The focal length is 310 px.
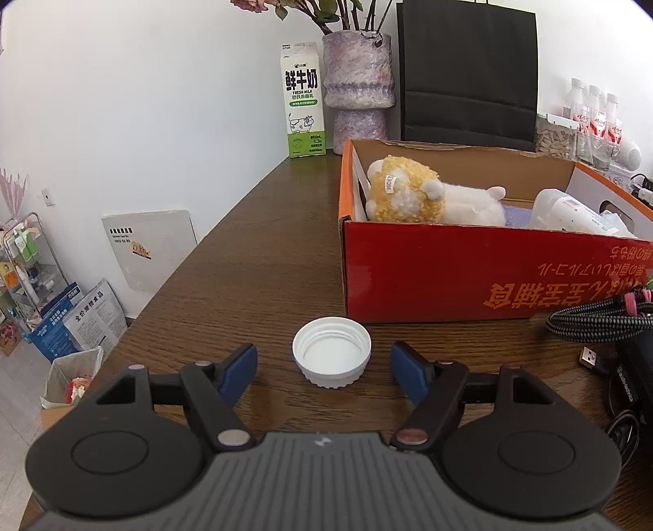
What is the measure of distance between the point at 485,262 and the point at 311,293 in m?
0.124

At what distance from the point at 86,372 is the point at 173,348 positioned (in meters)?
0.891

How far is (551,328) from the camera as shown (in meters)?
0.146

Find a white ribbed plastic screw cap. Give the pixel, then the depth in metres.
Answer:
(332,356), 0.157 metres

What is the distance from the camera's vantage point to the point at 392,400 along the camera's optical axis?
0.146 m

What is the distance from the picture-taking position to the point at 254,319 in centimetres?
20.6

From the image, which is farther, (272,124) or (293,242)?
(272,124)

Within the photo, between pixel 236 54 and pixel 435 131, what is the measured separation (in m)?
0.474

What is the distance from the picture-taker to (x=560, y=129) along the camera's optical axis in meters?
0.408

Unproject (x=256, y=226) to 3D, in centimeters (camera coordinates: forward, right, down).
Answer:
(32.7, -7.4, -5.2)

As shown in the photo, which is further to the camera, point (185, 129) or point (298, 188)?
point (185, 129)

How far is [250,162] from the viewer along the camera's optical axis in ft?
2.306

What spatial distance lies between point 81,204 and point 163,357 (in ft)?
3.722

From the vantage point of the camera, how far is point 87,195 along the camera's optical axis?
2.782 feet

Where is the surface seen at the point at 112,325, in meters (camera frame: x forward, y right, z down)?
(1.101, -0.932, 0.231)

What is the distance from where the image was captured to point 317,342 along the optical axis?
163 mm

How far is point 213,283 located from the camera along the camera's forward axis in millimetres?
242

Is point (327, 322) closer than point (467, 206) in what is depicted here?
Yes
